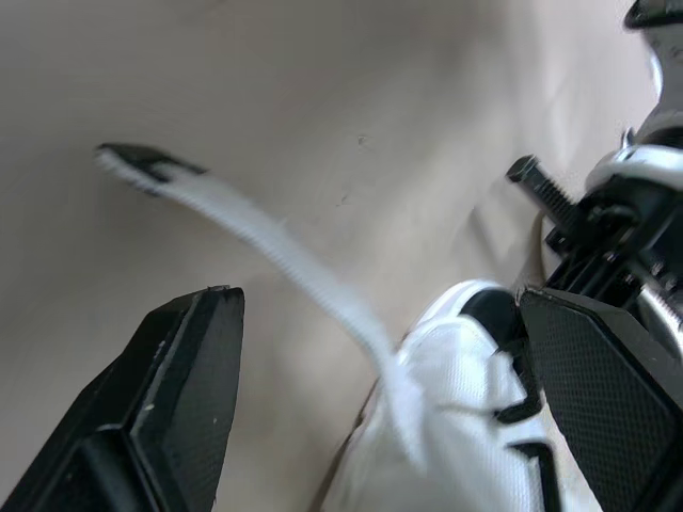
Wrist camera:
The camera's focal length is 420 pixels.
| range point (212, 445) to point (173, 374) (cm) | 1.8 |
| measured depth of point (173, 374) (cm) | 6.3 |
| straight-line distance point (355, 495) to point (556, 316) (cm) | 10.2 |
